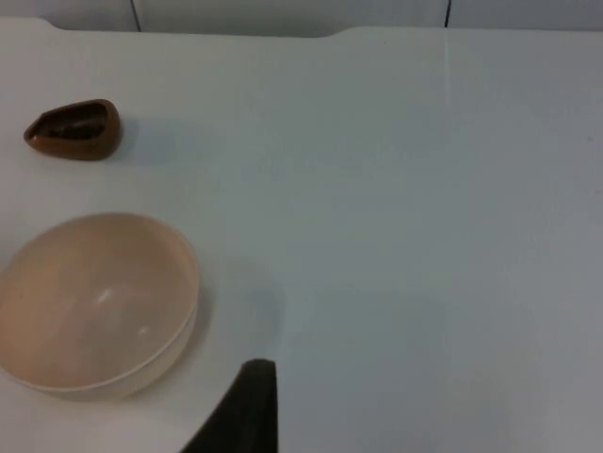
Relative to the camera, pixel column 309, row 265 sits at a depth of 48.5 centimeters.
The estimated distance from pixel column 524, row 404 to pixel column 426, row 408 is 6.7 centimeters.
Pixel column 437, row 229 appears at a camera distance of 50.6 centimeters.
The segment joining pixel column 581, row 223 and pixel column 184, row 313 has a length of 34.8 centimeters.
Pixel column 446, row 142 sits 58.0 centimeters from the camera.
